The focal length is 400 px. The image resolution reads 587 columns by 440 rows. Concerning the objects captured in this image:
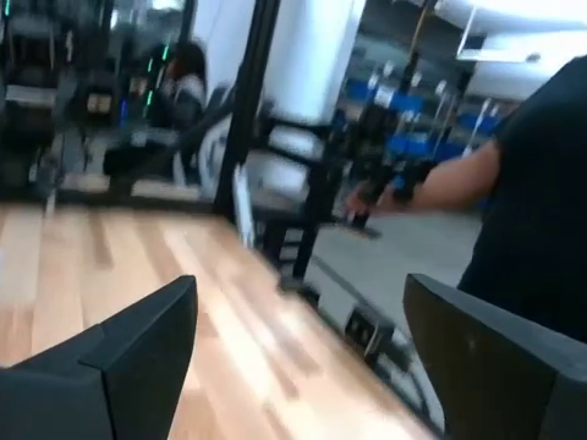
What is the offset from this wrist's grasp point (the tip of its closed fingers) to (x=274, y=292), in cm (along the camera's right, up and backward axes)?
(-3.1, -8.1, -43.9)

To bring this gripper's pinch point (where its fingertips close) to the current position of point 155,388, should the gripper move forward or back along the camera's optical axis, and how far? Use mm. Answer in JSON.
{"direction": "back", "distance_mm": 35}

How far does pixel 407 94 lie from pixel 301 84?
1.311 metres

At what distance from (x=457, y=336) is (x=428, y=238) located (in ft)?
15.121

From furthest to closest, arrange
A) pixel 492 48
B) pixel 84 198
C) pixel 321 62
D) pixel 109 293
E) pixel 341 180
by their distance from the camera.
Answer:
pixel 492 48
pixel 321 62
pixel 341 180
pixel 84 198
pixel 109 293

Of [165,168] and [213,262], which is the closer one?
[213,262]

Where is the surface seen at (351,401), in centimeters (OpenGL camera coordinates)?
(5.5, -17.3, -37.7)

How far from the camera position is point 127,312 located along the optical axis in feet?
0.255

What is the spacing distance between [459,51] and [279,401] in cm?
481.5

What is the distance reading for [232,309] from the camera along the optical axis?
47.7 cm

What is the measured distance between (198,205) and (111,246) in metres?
0.249

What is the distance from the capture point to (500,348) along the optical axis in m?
0.070

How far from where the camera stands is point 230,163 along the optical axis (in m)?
0.767

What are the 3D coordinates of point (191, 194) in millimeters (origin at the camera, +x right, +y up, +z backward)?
(-213, 52, -812)

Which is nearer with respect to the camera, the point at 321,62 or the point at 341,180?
the point at 341,180

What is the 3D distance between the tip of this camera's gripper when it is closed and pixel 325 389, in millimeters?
311

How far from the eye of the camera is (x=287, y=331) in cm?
46.4

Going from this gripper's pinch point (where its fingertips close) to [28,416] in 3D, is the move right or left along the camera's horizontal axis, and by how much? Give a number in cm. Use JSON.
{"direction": "left", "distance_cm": 3.2}

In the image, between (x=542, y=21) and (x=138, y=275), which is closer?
(x=138, y=275)

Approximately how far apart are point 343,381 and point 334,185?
1.814 feet

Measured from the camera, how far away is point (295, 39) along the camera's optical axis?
11.772 ft

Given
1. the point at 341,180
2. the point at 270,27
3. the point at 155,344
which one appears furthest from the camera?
the point at 341,180

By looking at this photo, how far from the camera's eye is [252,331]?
445 millimetres

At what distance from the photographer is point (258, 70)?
72.8cm

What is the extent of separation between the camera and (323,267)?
10.196 feet

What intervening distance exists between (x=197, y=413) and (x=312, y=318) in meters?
0.223

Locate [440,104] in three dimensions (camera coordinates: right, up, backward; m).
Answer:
(1.618, 1.275, -4.477)
